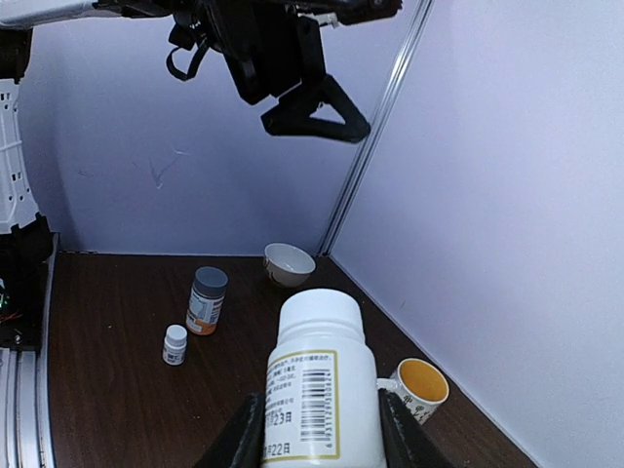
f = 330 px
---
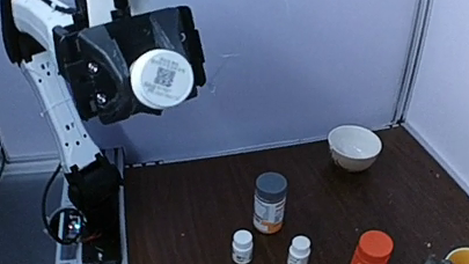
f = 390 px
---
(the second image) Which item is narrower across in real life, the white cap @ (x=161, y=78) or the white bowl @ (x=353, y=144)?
The white cap.
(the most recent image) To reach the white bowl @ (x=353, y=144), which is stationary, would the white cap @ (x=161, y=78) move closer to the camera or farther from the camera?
Farther.
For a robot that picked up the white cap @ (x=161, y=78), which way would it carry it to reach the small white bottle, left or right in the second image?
Right.
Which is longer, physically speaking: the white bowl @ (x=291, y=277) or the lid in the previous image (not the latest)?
The white bowl.
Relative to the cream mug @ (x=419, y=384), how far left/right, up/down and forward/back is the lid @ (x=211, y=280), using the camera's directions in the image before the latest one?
0.31 m to the left, 0.16 m up, 0.02 m forward.
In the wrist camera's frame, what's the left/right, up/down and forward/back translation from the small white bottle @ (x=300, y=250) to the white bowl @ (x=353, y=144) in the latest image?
0.14 m to the right, 0.13 m up, 0.27 m forward.
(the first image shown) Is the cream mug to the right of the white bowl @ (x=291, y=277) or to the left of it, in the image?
Right.
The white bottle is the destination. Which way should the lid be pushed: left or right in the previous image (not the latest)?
Right.
